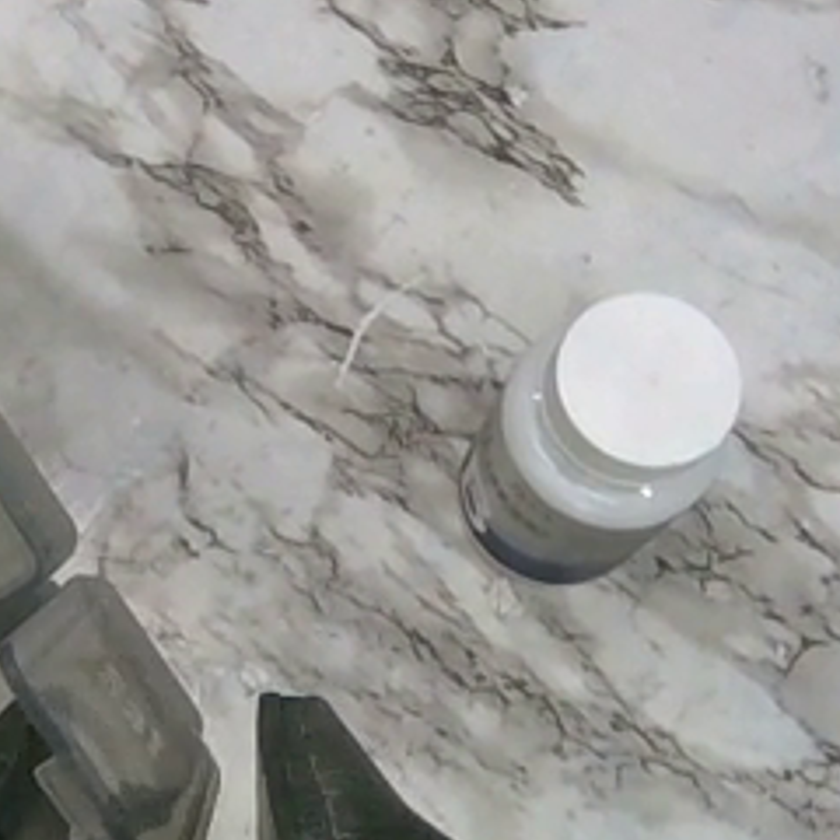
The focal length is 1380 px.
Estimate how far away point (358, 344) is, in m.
0.375
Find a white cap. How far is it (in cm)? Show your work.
Position in the image: (645, 383)
Edge pixels: (551, 385), (740, 385)
Apparent size = 740 - 551 = 189 px
Actual size ≈ 3.9 cm
Distance = focal length * actual size / apparent size = 1380 * 3.9 / 189 = 28.5 cm
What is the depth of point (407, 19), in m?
0.400
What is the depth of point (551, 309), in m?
0.378
